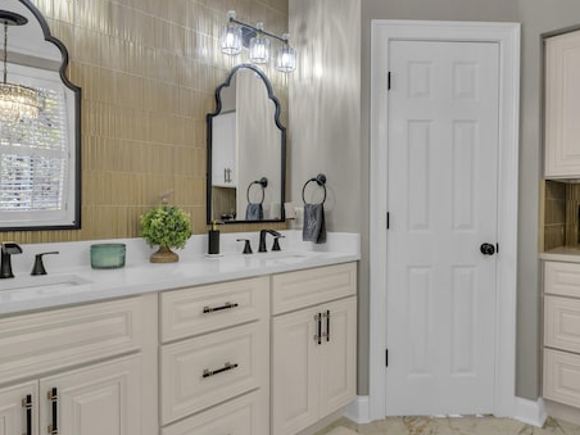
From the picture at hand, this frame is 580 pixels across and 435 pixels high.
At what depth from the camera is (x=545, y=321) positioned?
2466 mm

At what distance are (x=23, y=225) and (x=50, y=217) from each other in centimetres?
10

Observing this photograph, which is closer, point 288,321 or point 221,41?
point 288,321

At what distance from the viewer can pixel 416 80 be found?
2.51 m

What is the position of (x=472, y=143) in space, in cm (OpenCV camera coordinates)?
(104, -42, 250)

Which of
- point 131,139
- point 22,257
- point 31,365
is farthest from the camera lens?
point 131,139

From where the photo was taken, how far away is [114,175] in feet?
7.02

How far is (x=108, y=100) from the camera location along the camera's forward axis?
6.94ft

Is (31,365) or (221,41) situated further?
(221,41)

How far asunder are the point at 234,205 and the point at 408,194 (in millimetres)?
1014

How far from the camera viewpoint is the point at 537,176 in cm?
241

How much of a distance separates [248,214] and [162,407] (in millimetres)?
1298

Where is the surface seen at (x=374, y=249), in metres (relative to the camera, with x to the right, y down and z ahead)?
(0.48, 0.18, 2.52)

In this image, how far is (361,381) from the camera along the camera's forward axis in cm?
254

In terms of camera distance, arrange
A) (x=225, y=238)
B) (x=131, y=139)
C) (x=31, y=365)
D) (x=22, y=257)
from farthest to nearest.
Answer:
(x=225, y=238)
(x=131, y=139)
(x=22, y=257)
(x=31, y=365)

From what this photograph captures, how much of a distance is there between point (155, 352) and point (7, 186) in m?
0.91

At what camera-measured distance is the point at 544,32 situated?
7.89 feet

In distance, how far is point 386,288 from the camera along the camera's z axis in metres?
2.54

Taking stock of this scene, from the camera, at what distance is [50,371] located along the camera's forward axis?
1385 millimetres

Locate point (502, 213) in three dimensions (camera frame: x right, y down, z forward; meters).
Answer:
(1.20, -0.02, 2.48)

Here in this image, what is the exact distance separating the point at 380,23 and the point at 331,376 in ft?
6.44

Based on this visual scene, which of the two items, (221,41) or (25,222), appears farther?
(221,41)

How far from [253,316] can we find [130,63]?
1.34m
